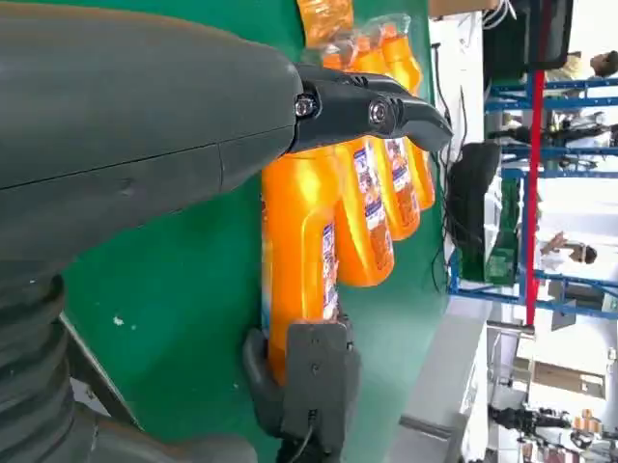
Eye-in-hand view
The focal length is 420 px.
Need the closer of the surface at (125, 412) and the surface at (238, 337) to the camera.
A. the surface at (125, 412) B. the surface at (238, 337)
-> A. the surface at (125, 412)
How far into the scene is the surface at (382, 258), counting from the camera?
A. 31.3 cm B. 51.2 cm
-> B. 51.2 cm
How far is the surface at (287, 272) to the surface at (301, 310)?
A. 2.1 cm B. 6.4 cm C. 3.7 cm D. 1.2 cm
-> C. 3.7 cm
